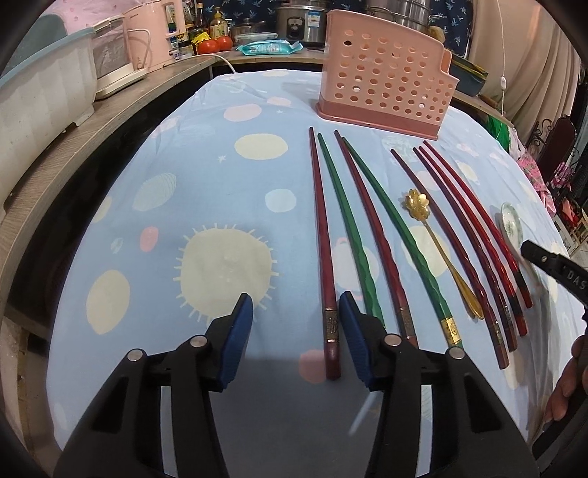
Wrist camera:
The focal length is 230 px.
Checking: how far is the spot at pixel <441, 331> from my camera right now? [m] 0.114 m
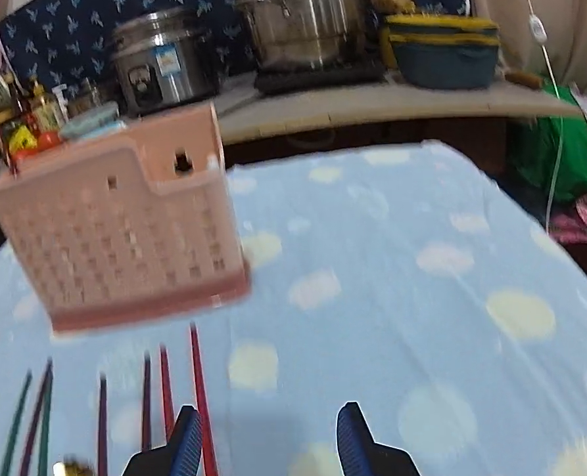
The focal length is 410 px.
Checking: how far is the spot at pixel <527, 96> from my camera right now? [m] 0.690 m
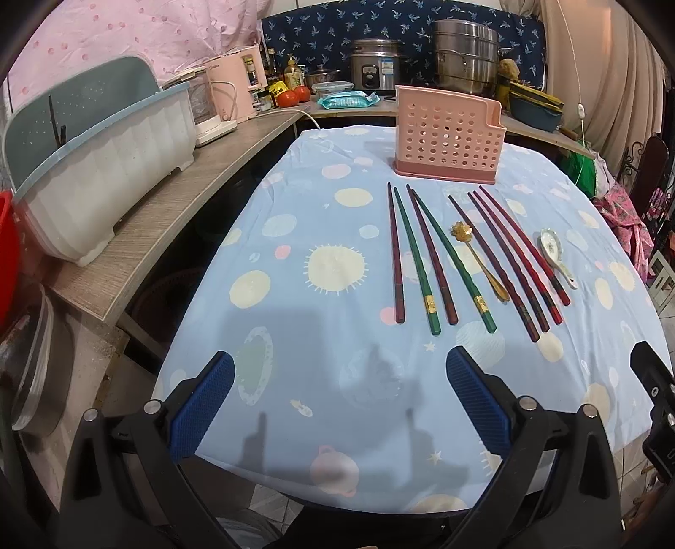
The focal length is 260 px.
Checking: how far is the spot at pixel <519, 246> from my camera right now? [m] 0.271 m
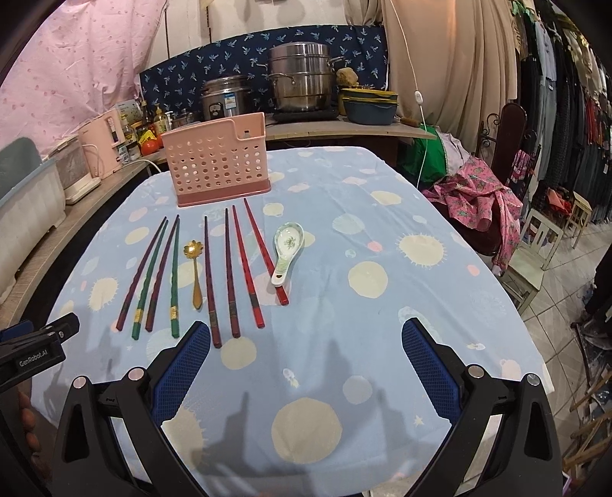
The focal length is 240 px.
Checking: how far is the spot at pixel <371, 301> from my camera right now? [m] 0.230 m
